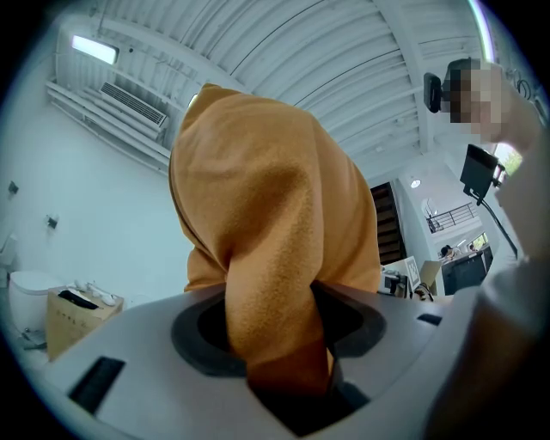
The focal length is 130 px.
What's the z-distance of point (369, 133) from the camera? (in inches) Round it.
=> 51 in
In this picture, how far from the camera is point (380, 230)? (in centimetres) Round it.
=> 214 cm
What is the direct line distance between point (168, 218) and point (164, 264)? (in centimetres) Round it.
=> 65 cm
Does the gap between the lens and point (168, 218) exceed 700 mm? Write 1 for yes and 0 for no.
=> 1
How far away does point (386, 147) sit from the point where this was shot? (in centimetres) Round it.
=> 139 cm
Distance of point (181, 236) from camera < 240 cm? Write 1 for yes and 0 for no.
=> 1
